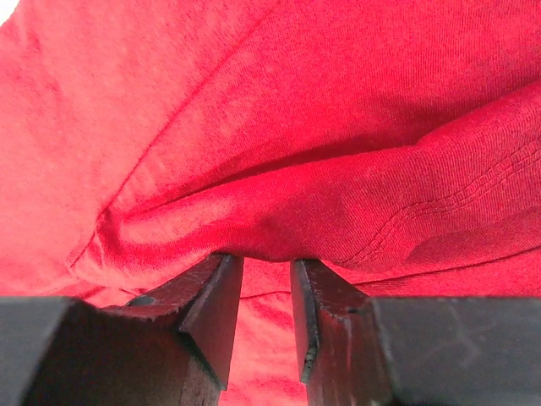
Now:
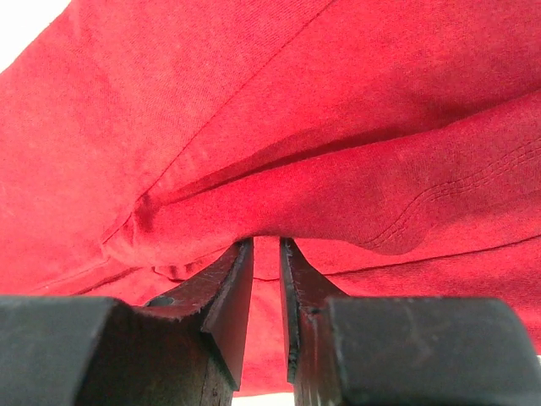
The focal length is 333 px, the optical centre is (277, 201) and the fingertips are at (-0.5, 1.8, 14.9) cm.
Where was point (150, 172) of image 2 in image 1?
[107, 186]
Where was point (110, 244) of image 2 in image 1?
[79, 267]
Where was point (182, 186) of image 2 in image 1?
[142, 201]
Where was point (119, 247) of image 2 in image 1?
[89, 269]
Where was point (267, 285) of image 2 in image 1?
[242, 303]
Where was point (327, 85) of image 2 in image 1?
[287, 89]
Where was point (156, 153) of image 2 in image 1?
[112, 165]
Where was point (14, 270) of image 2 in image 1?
out of view
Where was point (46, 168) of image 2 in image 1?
[5, 182]
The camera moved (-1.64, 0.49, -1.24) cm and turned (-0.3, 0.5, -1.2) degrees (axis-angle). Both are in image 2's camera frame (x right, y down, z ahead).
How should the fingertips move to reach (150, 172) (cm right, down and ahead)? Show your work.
Same point in image 1: (107, 186)
Lens distortion: small
Without the rotation = (107, 186) rotated by (0.3, -0.5, 1.2) degrees = (104, 181)
Parallax in x = 104 - 150 = -46 px
Pixels from centre = 104 - 277 = -173 px
Depth = (focal length * move right - pixels from centre * move ahead) / parallax = (333 * (-1.64) - (-173) * (-1.24)) / (-46) = (-546.12 - 214.52) / (-46) = -760.64 / (-46) = 16.5 cm
Right of the camera = (x - centre x) * depth / focal length = (150 - 277) * 16.5 / 333 = -6.3 cm
Down from the camera = (y - centre y) * depth / focal length = (172 - 201) * 16.5 / 333 = -1.4 cm
From the fingertips = (right, down, depth) - fingertips = (-6.3, -1.4, 16.5) - (-0.5, 1.8, 14.9) = (-5.8, -3.2, 1.6) cm
Would the fingertips close on that exact spot? no
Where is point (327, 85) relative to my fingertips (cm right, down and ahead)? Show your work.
Same point in image 1: (287, 89)
Lens distortion: small
Without the rotation = (287, 89) rotated by (0.3, -0.5, 1.2) degrees = (286, 87)
Parallax in x = 286 - 327 = -41 px
Pixels from centre = 286 - 277 = 9 px
Depth = (focal length * move right - pixels from centre * move ahead) / parallax = (333 * (-1.64) - 9 * (-1.24)) / (-41) = (-546.12 - (-11.16)) / (-41) = -534.96 / (-41) = 13.0 cm
Right of the camera = (x - centre x) * depth / focal length = (327 - 277) * 13.0 / 333 = 2.0 cm
Down from the camera = (y - centre y) * depth / focal length = (85 - 201) * 13.0 / 333 = -4.5 cm
From the fingertips = (right, down, depth) - fingertips = (2.0, -4.5, 13.0) - (-0.5, 1.8, 14.9) = (2.5, -6.3, -1.9) cm
Would the fingertips close on that exact spot? no
